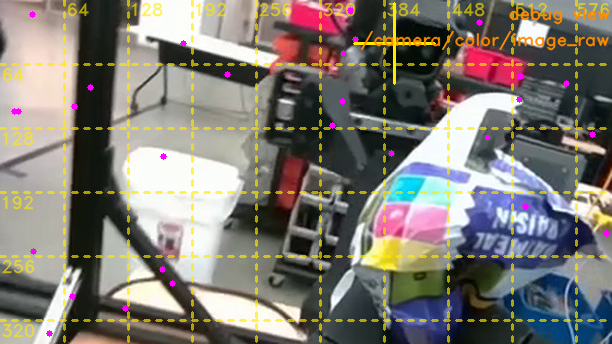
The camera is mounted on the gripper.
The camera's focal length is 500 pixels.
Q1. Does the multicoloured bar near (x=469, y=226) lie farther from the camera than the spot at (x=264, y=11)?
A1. No.

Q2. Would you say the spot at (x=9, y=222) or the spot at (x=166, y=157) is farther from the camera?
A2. The spot at (x=9, y=222), by depth.

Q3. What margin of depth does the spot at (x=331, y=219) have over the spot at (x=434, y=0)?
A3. The spot at (x=331, y=219) sits 211 cm further back.

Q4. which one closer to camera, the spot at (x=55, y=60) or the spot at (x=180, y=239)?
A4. Should be the spot at (x=180, y=239).

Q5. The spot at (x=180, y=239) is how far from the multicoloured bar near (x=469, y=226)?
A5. Roughly 214 cm.

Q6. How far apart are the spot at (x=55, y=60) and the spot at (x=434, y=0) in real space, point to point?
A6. Roughly 542 cm in a straight line.

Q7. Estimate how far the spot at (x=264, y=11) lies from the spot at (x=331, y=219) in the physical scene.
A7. Around 342 cm.

